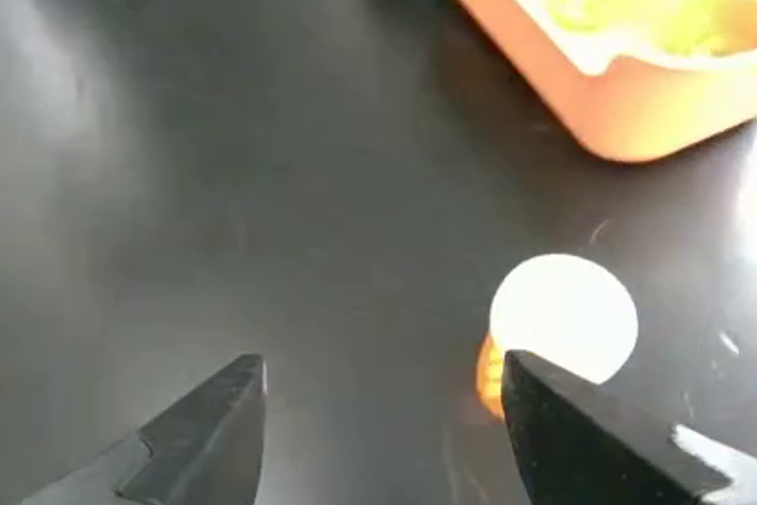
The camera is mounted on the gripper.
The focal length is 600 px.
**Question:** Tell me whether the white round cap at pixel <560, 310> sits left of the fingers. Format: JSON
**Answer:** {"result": false}

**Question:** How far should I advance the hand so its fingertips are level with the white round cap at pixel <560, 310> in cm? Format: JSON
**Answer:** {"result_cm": 7.6}

